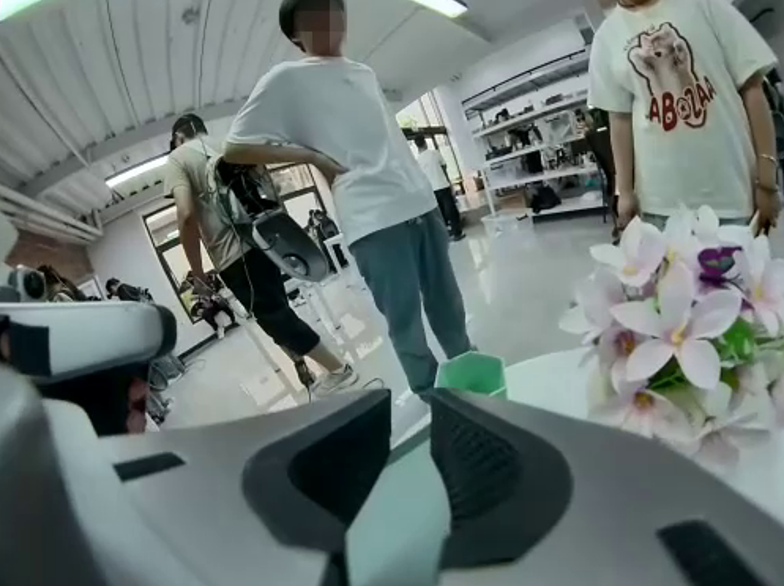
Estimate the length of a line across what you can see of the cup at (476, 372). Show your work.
Real span ≈ 6.3 cm
Endpoints: (439, 366), (505, 377)
Span in the image = sqrt((505 - 439)^2 + (377 - 366)^2) = 67 px
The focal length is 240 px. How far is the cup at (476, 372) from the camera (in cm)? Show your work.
Depth = focal length * real span / span in the image = 240 * 6.3 / 67 = 22.6 cm
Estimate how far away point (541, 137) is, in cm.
241.0
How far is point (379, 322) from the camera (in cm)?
203.8
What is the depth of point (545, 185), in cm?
280.1
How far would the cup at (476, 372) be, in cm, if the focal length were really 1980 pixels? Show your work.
Depth = focal length * real span / span in the image = 1980 * 6.3 / 67 = 186.2 cm
